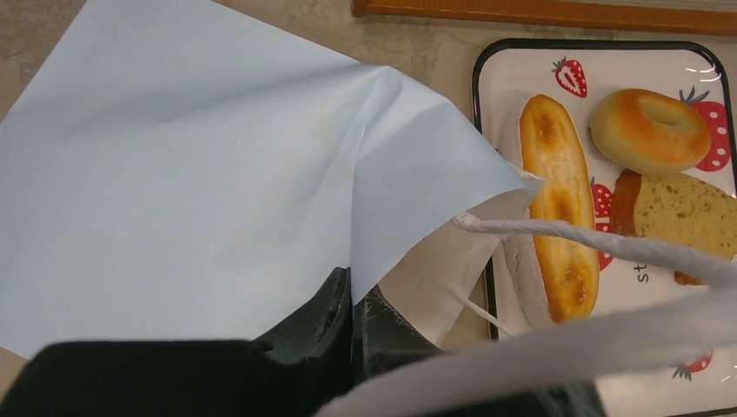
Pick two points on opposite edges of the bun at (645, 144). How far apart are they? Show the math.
Real span ≈ 7.5 cm
Edge pixels: (635, 172), (664, 95)
Span in the image = sqrt((664 - 635)^2 + (172 - 95)^2) = 82 px
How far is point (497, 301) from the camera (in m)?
0.332
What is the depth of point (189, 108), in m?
0.304
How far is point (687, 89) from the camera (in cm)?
37.4
